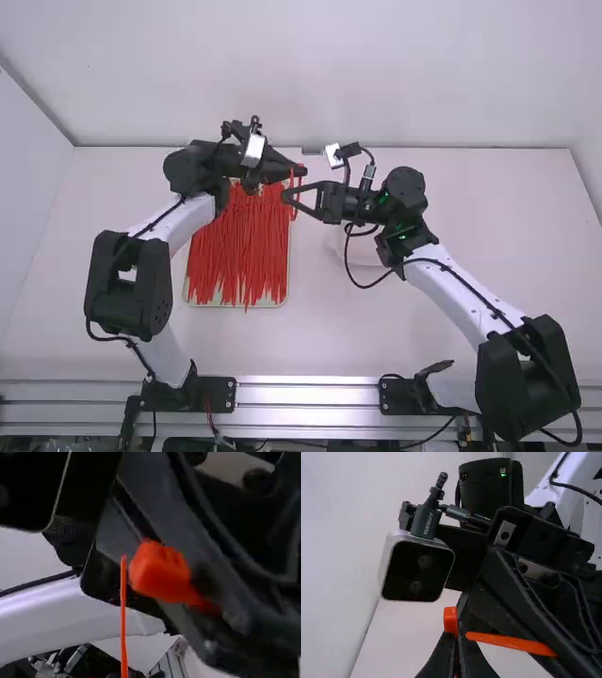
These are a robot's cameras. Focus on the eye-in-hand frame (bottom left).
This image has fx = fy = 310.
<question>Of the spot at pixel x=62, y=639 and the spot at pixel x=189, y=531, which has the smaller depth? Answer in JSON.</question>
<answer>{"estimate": "spot at pixel x=189, y=531"}</answer>
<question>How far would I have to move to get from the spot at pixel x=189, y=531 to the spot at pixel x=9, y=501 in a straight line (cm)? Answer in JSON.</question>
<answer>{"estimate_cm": 7.7}</answer>
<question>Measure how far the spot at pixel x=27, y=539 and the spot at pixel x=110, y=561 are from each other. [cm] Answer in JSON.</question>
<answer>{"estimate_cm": 70.1}</answer>
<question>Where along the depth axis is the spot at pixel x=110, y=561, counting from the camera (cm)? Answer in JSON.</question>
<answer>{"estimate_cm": 12.0}</answer>
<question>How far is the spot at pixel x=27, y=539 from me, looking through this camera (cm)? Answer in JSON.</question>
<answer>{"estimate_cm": 75.5}</answer>
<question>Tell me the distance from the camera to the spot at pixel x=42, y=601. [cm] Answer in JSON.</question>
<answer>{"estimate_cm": 23.3}</answer>
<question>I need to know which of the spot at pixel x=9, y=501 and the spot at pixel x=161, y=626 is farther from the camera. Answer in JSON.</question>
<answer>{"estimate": "spot at pixel x=161, y=626"}</answer>
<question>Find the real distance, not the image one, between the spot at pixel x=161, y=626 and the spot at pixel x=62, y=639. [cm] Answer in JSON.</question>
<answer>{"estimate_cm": 8.2}</answer>
